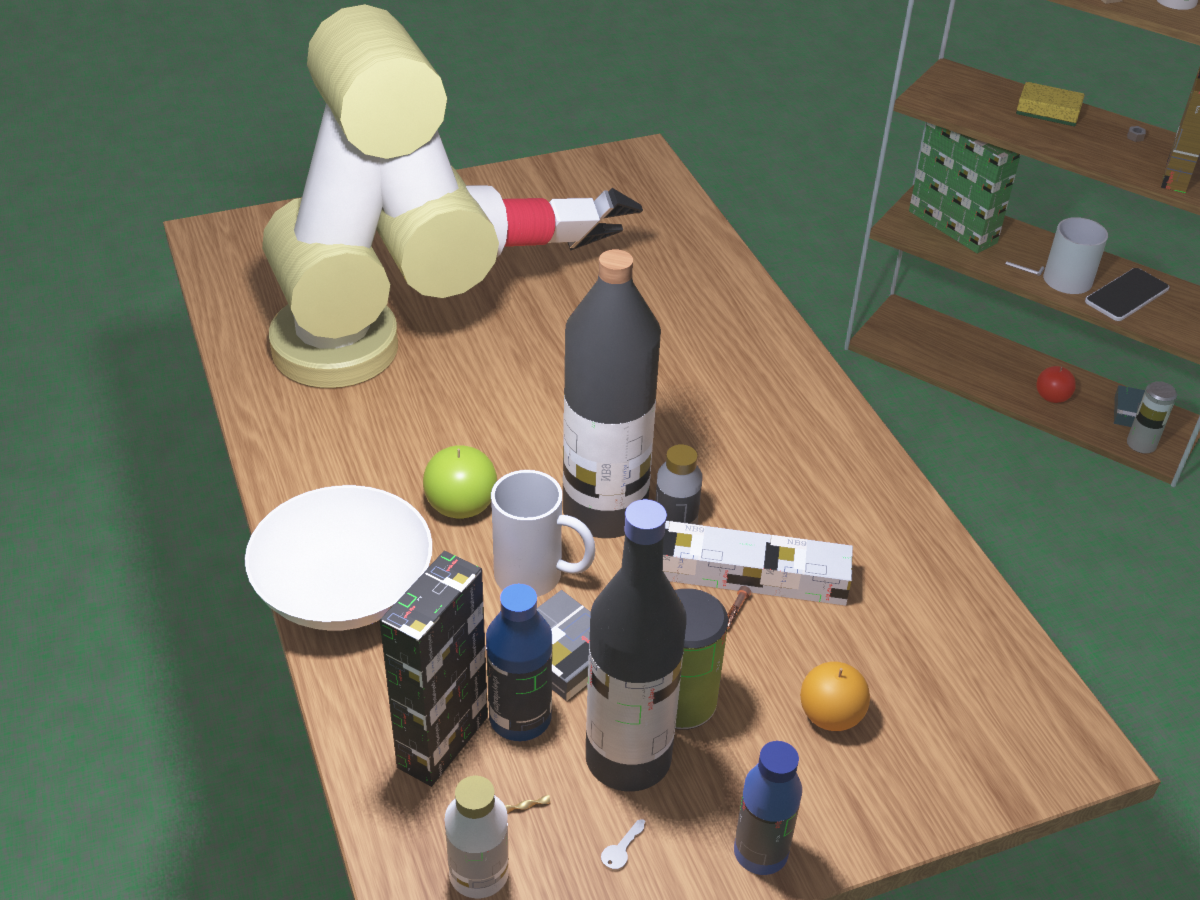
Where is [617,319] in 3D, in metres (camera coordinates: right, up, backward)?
(0.016, 0.116, -1.284)

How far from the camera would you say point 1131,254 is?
3106 millimetres

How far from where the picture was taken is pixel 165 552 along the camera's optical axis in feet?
7.86

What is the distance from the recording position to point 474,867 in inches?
44.37

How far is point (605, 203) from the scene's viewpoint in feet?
5.40

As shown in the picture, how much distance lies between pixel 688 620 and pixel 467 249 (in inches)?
20.39

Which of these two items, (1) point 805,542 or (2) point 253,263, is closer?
(1) point 805,542

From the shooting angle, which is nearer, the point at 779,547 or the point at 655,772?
the point at 655,772

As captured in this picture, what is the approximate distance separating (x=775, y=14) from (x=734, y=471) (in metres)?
2.65

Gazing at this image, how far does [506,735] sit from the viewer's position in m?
1.27

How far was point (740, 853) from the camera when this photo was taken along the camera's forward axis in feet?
3.87

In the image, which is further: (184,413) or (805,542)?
(184,413)

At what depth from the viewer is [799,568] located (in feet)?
4.53

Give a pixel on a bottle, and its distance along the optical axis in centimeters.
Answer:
(519, 666), 119.9 centimeters

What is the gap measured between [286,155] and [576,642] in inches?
89.07

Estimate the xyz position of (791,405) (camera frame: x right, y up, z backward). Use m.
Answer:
(0.213, 0.050, -1.609)

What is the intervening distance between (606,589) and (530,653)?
114 millimetres

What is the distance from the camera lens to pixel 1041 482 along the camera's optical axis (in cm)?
258.1
